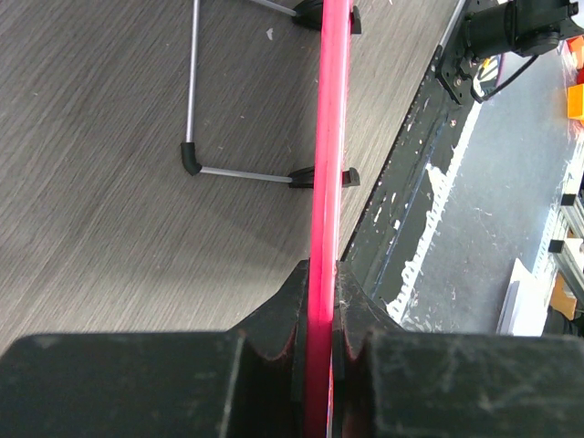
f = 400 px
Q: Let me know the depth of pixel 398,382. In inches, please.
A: 1.2 in
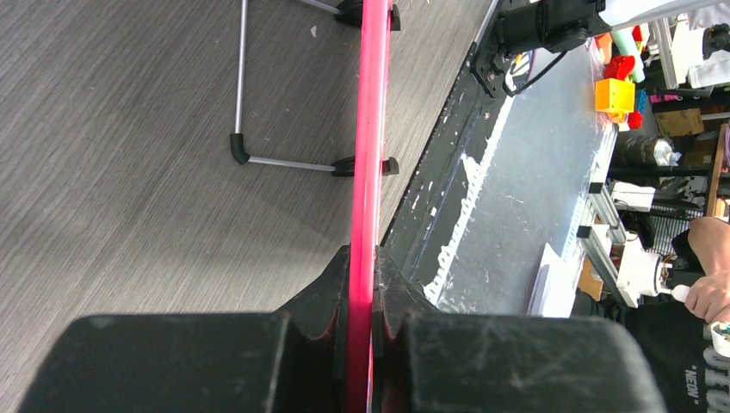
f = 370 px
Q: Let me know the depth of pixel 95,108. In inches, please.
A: 9.7 in
